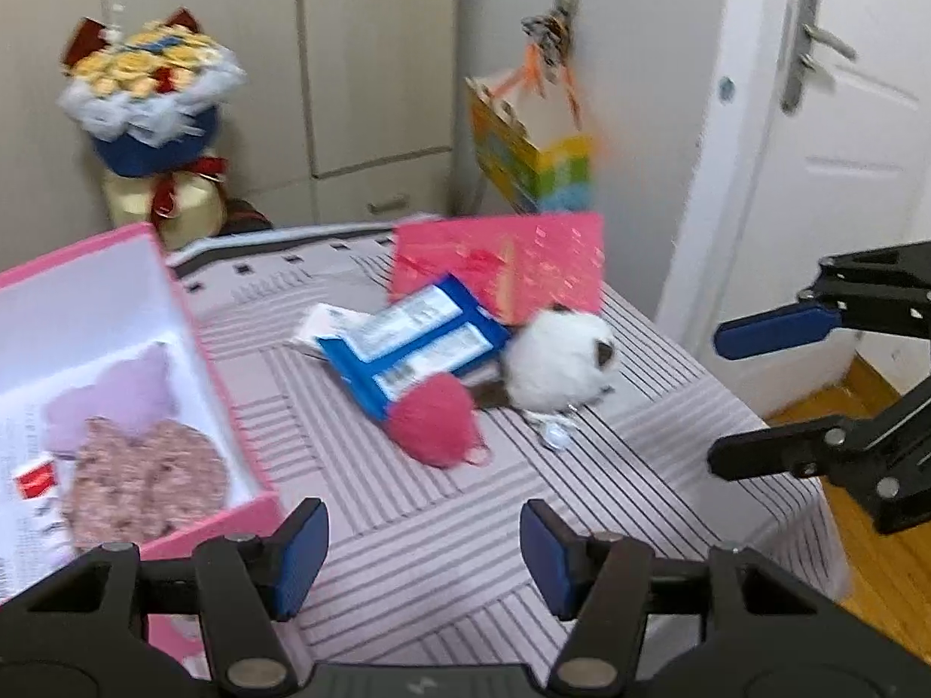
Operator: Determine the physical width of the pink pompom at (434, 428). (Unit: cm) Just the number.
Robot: 5.8
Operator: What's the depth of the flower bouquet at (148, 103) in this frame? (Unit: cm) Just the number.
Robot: 61.1
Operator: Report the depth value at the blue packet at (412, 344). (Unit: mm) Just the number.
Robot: 409
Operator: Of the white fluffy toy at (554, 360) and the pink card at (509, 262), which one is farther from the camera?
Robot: pink card
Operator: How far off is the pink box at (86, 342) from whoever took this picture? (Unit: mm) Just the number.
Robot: 410
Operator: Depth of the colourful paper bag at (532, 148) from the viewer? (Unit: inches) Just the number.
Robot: 31.0
